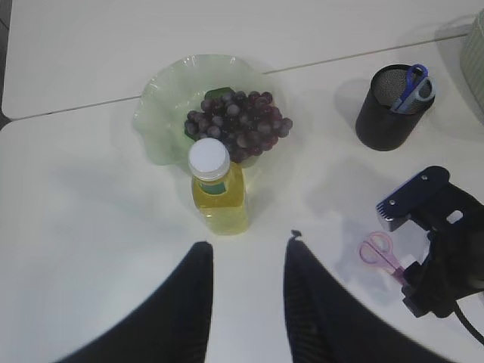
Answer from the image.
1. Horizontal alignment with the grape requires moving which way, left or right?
left
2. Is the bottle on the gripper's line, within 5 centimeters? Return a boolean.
False
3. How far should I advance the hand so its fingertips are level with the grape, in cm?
42.9
